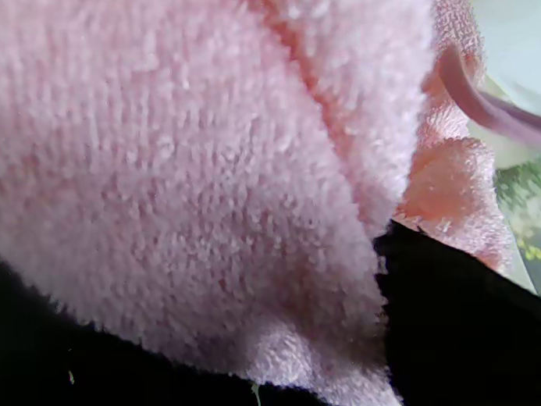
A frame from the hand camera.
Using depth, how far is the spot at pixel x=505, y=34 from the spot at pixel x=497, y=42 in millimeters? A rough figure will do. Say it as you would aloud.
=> twelve millimetres
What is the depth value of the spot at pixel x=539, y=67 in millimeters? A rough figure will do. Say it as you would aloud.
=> five hundred six millimetres
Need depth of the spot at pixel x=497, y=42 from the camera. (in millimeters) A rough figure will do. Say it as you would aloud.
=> five hundred ten millimetres
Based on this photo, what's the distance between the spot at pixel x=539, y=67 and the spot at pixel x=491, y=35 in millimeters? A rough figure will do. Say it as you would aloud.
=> sixty-one millimetres
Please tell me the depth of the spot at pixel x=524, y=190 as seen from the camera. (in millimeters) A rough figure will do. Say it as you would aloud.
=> four hundred eighty millimetres
